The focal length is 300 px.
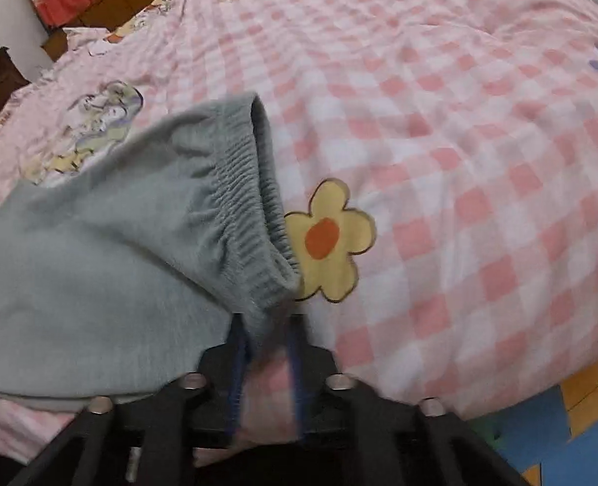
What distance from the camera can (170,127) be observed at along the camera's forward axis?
168mm

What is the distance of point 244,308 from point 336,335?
4.0 cm

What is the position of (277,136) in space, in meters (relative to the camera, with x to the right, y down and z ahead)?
(-0.012, -0.062, 0.168)

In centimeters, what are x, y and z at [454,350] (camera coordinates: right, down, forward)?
(6.9, 4.6, 11.4)

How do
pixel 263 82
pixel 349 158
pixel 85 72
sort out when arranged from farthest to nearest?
pixel 85 72 > pixel 263 82 > pixel 349 158

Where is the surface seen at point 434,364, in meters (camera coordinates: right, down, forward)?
(0.060, 0.052, 0.116)

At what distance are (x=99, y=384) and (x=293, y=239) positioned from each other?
126mm

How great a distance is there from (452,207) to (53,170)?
37.3 centimetres

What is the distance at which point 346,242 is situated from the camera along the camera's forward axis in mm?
129

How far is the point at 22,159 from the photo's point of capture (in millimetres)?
391

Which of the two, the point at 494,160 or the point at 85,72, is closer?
the point at 494,160

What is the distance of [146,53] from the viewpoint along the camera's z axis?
37.2 cm

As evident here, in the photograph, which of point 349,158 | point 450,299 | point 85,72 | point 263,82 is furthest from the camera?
point 85,72

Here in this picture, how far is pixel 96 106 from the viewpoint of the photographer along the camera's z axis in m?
0.342

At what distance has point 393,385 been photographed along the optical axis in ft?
0.387

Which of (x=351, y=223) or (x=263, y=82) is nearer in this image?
(x=351, y=223)

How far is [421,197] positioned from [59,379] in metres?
0.226

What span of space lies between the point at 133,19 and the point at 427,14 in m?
0.826

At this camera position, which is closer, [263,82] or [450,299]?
[450,299]

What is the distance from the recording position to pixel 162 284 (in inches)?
5.40

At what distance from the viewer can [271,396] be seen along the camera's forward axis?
12.0cm

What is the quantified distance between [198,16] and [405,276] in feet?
1.781

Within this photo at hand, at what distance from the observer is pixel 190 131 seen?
0.538ft
